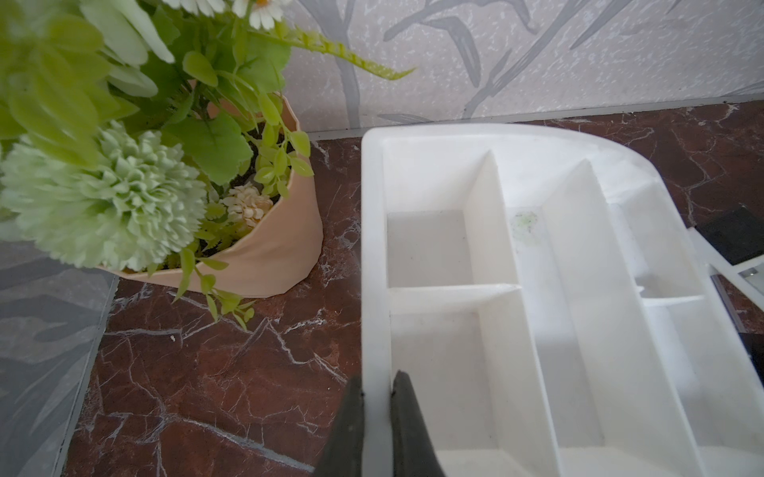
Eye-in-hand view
how about the potted plant, up or down from the gripper's centerline in the gripper cam?
Up.

How far must the jaws travel forward to reach the level of the plant pot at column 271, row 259? No need to be exact. Write numbers in words.
One hundred forty-eight millimetres.

Measured only along the gripper's pointing direction, how far away from the fingertips is the potted plant? No need to be exact. Write numbers in words.
Forty-nine millimetres.

How far to the side of the end effector does the plant pot lie? No need to be exact. Write numbers in words.
One hundred millimetres left.

Should you shift left or right to be lined up with the potted plant?
Left.

